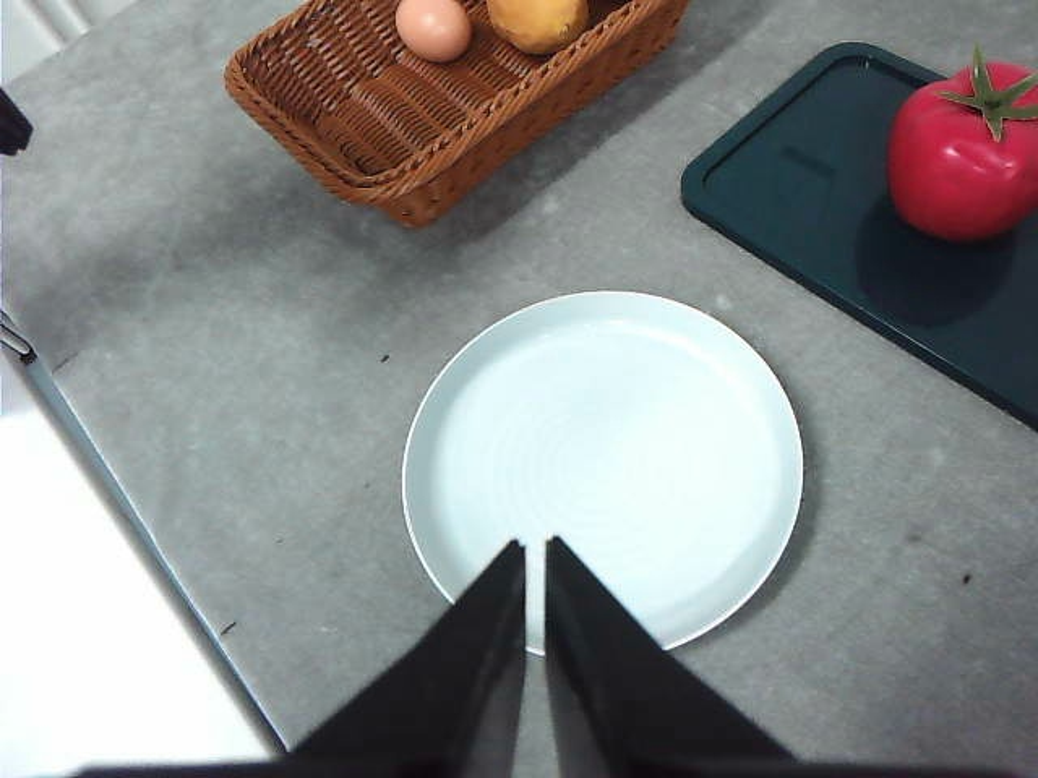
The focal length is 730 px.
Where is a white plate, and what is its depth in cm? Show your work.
Position in the image: (613, 422)
Endpoints: (404, 475), (801, 465)
Apparent size = √((801 - 404)² + (475 - 465)²) = 397 px
Real size ≈ 18.5 cm
Distance from the camera = focal length × real size / apparent size = 730 × 18.5 / 397 = 34.0 cm
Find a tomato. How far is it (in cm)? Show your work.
Position in the image: (964, 138)
Endpoints: (962, 70), (962, 240)
Apparent size = 240 - 70 = 170 px
Real size ≈ 7.9 cm
Distance from the camera = focal length × real size / apparent size = 730 × 7.9 / 170 = 33.9 cm
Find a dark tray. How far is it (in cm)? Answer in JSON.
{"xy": [790, 182], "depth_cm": 41.6}
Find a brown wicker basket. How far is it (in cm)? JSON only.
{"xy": [398, 130], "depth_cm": 49.3}
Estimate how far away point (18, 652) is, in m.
0.37
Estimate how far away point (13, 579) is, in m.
0.39
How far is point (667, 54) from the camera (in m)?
0.49
